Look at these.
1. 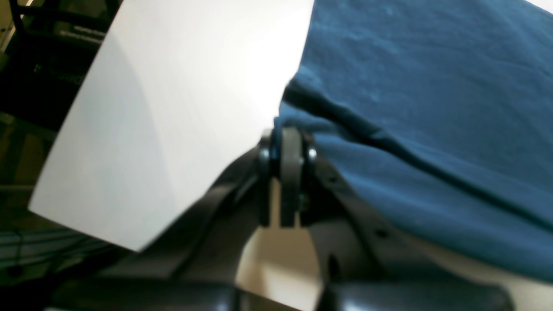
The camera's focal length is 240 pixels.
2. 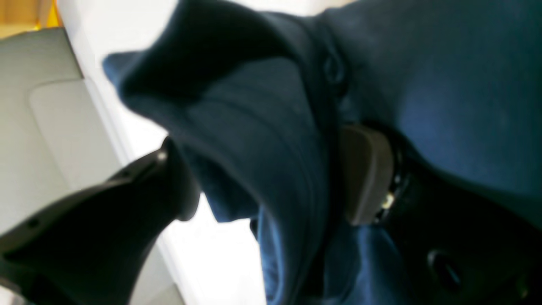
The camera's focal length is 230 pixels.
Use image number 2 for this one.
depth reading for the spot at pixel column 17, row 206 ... 15.5 inches
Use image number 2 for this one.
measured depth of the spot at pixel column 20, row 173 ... 15.6 inches
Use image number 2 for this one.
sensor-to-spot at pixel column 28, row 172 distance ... 15.9 inches
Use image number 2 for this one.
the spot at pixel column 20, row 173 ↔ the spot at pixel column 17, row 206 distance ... 2.2 inches
